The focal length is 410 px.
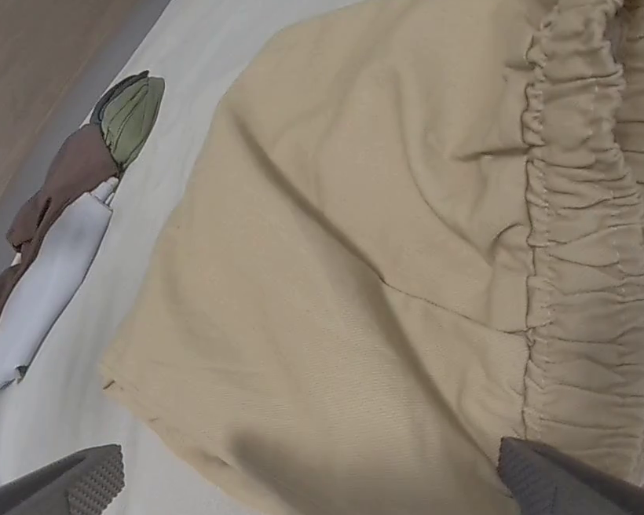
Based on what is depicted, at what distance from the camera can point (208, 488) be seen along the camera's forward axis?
0.163 metres

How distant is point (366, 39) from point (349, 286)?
12.1 cm

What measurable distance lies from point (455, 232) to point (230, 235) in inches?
3.63

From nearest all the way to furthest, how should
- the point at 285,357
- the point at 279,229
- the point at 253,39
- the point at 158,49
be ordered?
the point at 285,357, the point at 279,229, the point at 253,39, the point at 158,49

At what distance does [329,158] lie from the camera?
0.157m

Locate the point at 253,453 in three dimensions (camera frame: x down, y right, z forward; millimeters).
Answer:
(63, -22, 123)

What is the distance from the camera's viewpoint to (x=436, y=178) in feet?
0.401

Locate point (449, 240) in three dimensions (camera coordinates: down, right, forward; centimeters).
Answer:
(-0.5, 3.7, 11.6)

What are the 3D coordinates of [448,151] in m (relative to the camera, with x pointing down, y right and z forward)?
(-0.033, 0.039, 0.122)

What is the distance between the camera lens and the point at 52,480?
0.063 meters

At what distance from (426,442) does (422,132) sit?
9.7 cm

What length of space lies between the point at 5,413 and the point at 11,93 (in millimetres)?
807

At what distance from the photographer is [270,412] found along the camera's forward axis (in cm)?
12.5

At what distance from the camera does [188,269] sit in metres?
0.173

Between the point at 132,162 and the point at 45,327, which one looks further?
the point at 132,162

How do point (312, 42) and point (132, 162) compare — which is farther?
point (132, 162)

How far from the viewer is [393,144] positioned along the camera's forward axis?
5.56 inches

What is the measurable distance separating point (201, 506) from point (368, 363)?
11.5 centimetres

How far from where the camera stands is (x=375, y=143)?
0.481 feet

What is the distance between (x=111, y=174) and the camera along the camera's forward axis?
0.469 m

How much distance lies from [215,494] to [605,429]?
150 mm

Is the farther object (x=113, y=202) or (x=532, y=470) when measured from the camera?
(x=113, y=202)

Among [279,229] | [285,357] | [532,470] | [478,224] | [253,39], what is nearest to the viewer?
[532,470]
